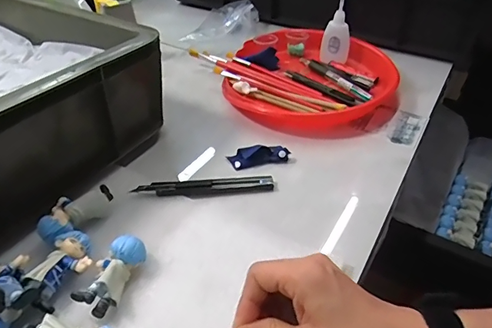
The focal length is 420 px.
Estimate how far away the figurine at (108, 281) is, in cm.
33.4
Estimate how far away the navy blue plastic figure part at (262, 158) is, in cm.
47.8
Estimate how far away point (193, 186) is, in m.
0.427
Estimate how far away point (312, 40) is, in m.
0.585
